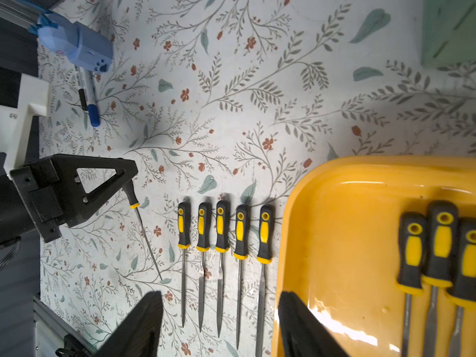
Query: The yellow storage box near column 347, row 226 sideways from the fingers: how far?
Result: Right by 0.119 metres.
Query: The yellow storage box near column 347, row 226: how far in front of the fingers, along the direction the hand points?
Result: ~0.101 metres.
